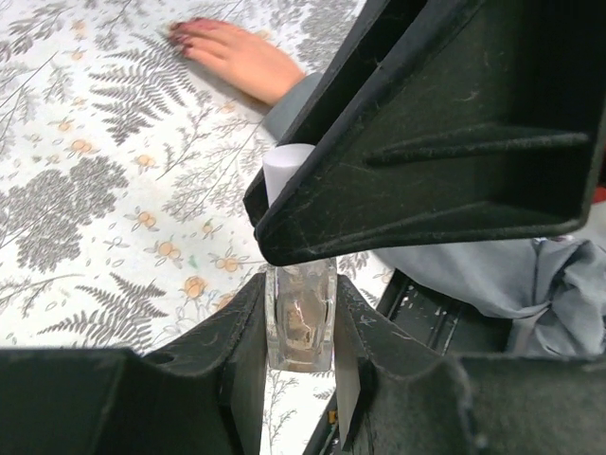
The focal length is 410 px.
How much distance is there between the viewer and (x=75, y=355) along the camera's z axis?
3.4cm

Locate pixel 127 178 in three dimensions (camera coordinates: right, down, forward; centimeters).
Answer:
(-16.5, -4.6, 38.4)

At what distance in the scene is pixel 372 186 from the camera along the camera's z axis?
9.3cm

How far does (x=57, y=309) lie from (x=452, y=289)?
34.7 centimetres

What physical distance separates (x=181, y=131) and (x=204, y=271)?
15.1cm

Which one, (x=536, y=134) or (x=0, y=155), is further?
(x=0, y=155)

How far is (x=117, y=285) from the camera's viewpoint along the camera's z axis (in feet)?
1.130

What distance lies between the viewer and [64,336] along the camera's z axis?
32.0cm

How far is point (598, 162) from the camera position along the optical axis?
8.7 centimetres

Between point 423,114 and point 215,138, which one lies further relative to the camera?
point 215,138

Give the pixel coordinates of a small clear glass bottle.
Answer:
(301, 327)

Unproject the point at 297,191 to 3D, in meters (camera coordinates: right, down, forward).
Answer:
(-0.001, -0.008, 0.094)

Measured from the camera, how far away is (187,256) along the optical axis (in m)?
0.370

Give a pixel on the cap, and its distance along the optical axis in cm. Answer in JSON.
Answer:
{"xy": [287, 171], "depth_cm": 10.0}

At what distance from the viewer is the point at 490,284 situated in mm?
380

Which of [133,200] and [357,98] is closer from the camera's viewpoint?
[357,98]

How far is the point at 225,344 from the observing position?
0.082 m

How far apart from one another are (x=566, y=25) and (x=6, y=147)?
16.90 inches

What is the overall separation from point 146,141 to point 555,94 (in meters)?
0.384
